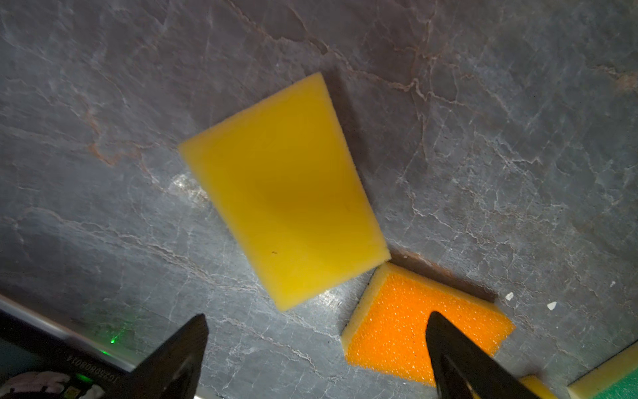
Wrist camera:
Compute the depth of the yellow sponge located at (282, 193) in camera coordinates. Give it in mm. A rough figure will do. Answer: about 109 mm
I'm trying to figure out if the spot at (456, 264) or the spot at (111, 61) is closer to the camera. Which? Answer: the spot at (111, 61)
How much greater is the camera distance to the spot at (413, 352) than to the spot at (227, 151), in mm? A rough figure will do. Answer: about 64 mm
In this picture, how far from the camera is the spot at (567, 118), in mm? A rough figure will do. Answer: about 152 mm
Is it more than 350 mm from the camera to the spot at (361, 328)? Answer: no
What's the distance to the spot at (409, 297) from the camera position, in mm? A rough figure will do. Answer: about 151 mm
